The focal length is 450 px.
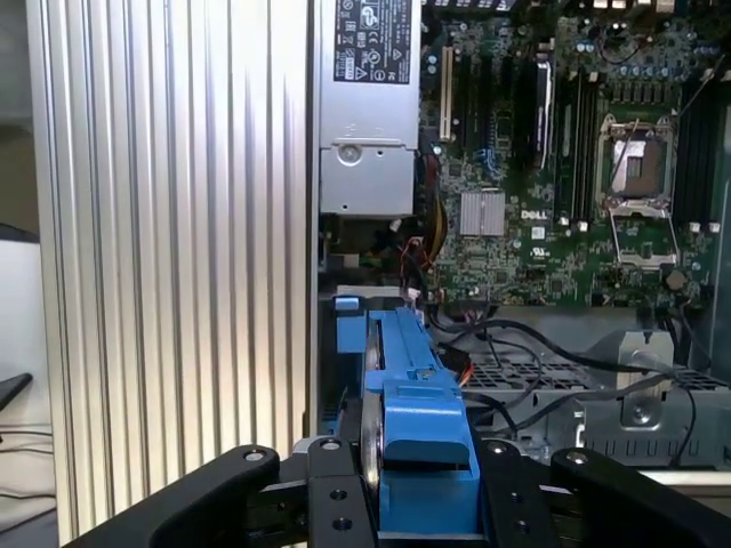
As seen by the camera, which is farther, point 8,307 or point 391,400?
point 8,307

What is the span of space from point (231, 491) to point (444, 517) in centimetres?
4.3

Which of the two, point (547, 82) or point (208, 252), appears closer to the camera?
point (547, 82)

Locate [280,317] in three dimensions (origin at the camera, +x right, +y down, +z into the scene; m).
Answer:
(-0.095, 0.045, 0.485)

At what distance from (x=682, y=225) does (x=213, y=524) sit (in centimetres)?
52.5

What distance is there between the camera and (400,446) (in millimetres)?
90

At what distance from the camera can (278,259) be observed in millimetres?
479

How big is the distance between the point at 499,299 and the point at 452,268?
2.34 inches

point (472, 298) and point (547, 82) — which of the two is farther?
point (472, 298)

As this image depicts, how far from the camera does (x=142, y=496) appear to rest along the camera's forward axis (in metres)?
0.493

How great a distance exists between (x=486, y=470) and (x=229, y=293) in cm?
42.4

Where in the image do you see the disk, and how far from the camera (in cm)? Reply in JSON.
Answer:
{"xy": [414, 422], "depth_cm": 9.3}

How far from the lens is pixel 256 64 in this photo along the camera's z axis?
456 mm

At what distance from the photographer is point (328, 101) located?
0.296 m

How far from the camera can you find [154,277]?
18.79 inches

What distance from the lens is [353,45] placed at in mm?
293

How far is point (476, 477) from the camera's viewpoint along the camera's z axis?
9.0 cm

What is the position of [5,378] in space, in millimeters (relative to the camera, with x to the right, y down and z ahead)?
(-478, 134, 584)
